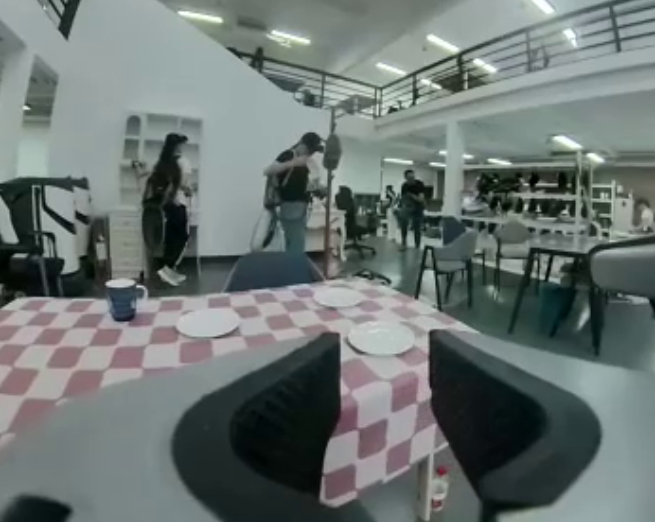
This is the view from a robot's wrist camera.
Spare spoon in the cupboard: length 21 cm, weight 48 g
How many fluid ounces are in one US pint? 16 fluid ounces
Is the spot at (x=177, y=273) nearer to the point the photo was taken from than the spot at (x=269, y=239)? no
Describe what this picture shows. A black two-fingered gripper faces a table with a pink and white checkered cloth, a mug and three white plates, while people stand in a large room with a railed upper level behind it.
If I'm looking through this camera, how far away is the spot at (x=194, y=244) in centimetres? 376 centimetres
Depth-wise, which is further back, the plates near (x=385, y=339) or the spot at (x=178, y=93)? the spot at (x=178, y=93)
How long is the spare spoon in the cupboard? The spare spoon is 21 cm long.
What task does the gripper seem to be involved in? Setting or clearing a table
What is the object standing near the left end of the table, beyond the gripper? It is a blue mug.
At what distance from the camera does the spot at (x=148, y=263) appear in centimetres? 318 centimetres
